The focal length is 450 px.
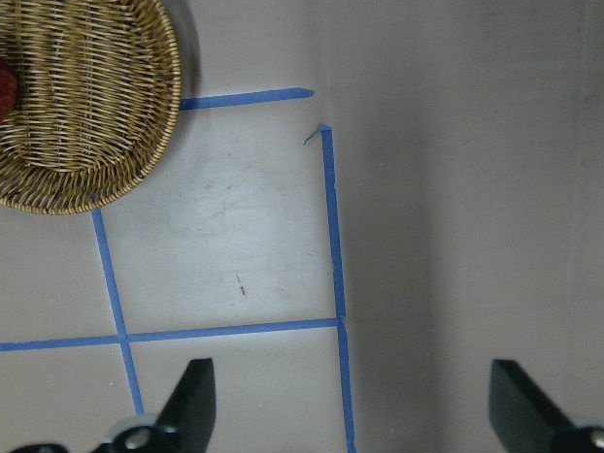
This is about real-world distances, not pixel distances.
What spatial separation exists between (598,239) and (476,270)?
126mm

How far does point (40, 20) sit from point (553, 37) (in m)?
0.46

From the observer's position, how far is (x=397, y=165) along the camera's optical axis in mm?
439

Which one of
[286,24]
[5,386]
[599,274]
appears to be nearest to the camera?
[286,24]

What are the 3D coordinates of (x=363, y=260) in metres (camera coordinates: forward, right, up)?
(0.468, 0.064, -0.035)

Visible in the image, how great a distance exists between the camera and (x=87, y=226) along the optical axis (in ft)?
1.53

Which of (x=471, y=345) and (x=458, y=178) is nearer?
(x=458, y=178)

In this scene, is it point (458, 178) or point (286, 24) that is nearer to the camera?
point (286, 24)

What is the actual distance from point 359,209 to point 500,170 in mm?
141

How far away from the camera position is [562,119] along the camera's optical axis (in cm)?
42.0

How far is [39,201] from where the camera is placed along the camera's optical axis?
42.6 cm

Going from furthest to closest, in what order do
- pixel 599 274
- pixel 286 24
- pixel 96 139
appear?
pixel 599 274, pixel 96 139, pixel 286 24

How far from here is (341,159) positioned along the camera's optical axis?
43.9 cm

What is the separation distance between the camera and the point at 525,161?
43.3 cm

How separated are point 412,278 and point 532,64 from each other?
0.23 meters

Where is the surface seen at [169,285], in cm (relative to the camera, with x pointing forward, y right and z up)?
(48.4, -14.0, -6.3)

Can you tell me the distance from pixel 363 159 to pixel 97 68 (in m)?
0.26

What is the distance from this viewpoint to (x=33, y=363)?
51.8cm

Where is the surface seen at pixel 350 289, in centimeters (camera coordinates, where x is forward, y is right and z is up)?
(47.8, 5.1, -6.7)

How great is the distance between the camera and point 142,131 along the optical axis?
428mm

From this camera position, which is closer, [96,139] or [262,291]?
[96,139]

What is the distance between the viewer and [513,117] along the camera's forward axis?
42.1cm

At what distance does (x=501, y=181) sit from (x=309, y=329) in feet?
0.82
